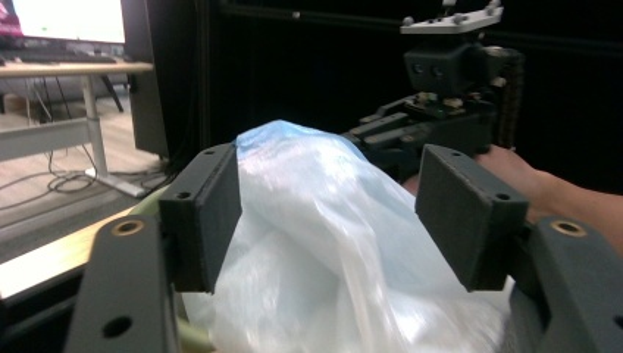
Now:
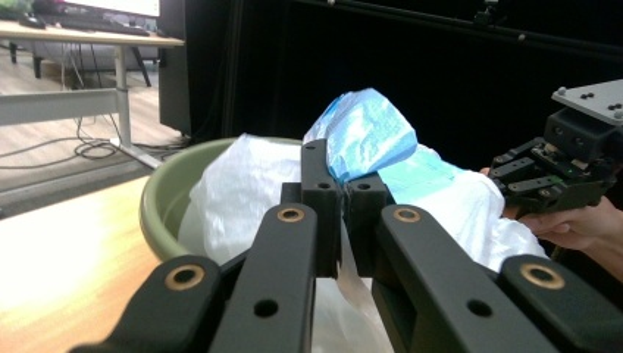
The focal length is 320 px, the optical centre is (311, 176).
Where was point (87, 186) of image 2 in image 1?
[64, 221]
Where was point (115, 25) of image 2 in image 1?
[79, 55]
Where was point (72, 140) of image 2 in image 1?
[44, 175]
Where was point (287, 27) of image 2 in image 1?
[255, 42]
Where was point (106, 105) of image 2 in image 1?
[77, 136]
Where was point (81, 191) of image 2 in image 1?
[58, 228]
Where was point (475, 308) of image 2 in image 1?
on the gripper
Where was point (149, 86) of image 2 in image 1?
[121, 111]
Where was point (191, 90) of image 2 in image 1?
[165, 113]
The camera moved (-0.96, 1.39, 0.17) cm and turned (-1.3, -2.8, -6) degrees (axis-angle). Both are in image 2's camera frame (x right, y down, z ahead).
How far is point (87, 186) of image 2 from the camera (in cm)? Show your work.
Same point in image 1: (64, 221)
Lens distortion: small
Corrected for the turn = (64, 221) rotated by (1.3, 2.8, 6) degrees = (86, 188)
Disparity in y = 188 - 186 = 2 px, too small to triangulate
Depth ≈ 161.1 cm
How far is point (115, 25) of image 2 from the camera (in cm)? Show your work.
Same point in image 1: (79, 55)
Lens distortion: small
Corrected for the turn = (79, 55) rotated by (1.3, 2.8, 6) degrees = (114, 28)
Disparity in y = 28 - 25 = 3 px, too small to triangulate
Depth ≈ 157.9 cm
